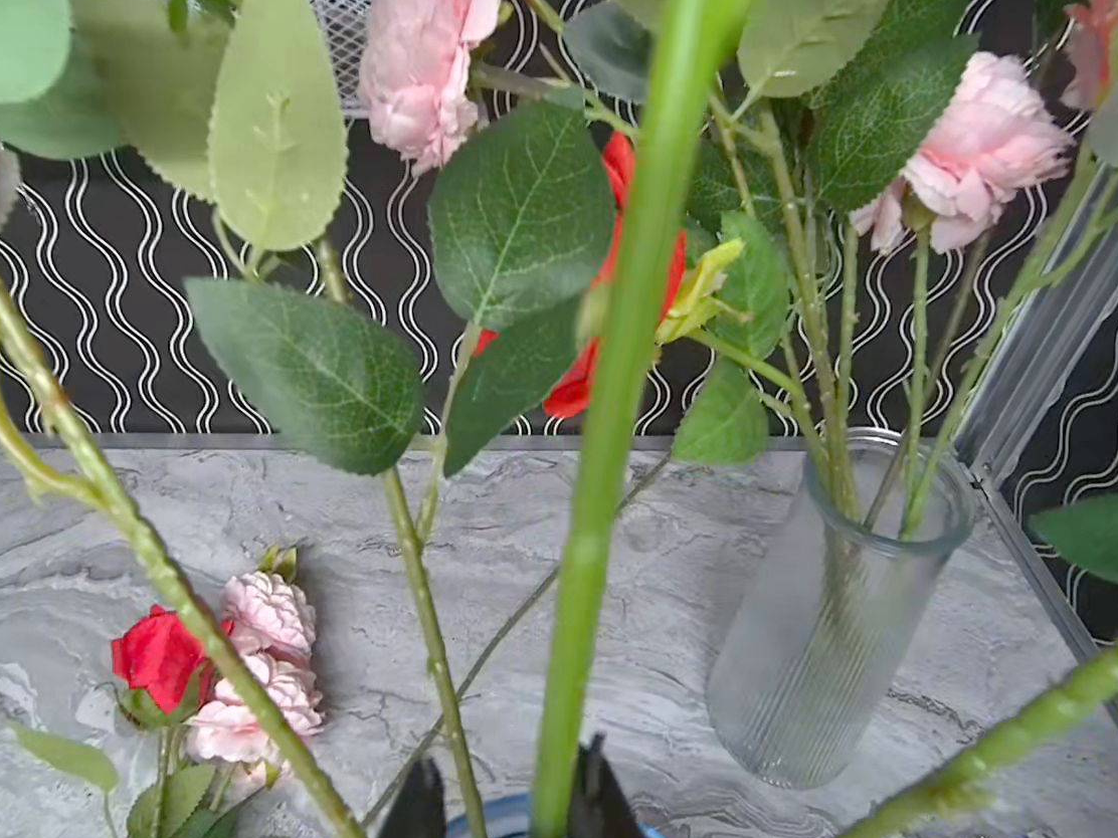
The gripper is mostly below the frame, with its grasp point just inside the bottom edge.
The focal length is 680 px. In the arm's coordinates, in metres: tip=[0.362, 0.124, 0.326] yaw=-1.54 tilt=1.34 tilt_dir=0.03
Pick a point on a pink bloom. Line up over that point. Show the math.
Pink bloom: pixel (437, 4)
Going straight down, the gripper lands: below the image
Offset right in the image ≈ -0.017 m
Offset up in the image ≈ 0.198 m
Image right, in the arm's axes = (cos(yaw), sin(yaw)) = (cos(-1.54), sin(-1.54)) = (0.031, -1.000)
Image up, in the arm's axes = (-sin(yaw), cos(yaw)) = (1.000, 0.031)
Move = offset right · image right + offset up · image up = -0.017 · (0.031, -1.000) + 0.198 · (1.000, 0.031) = (0.197, 0.023) m
New position = tip + move = (0.362, 0.124) + (0.197, 0.023) = (0.559, 0.147) m
Distance to move = √(0.197² + 0.023²) = 0.198 m
Lined up before the move (within 0.02 m)? 0.198 ≥ 0.02, so no
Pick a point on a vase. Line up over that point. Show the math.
Vase: pixel (840, 590)
Going straight down, the gripper lands: below the image
Offset right in the image ≈ 0.147 m
Offset up in the image ≈ 0.138 m
Image right, in the arm's axes = (cos(yaw), sin(yaw)) = (cos(-1.54), sin(-1.54)) = (0.031, -1.000)
Image up, in the arm's axes = (-sin(yaw), cos(yaw)) = (1.000, 0.031)
Move = offset right · image right + offset up · image up = 0.147 · (0.031, -1.000) + 0.138 · (1.000, 0.031) = (0.143, -0.143) m
New position = tip + move = (0.362, 0.124) + (0.143, -0.143) = (0.505, -0.019) m
Distance to move = √(0.143² + (-0.143)²) = 0.202 m
Lined up before the move (within 0.02 m)? 0.202 ≥ 0.02, so no
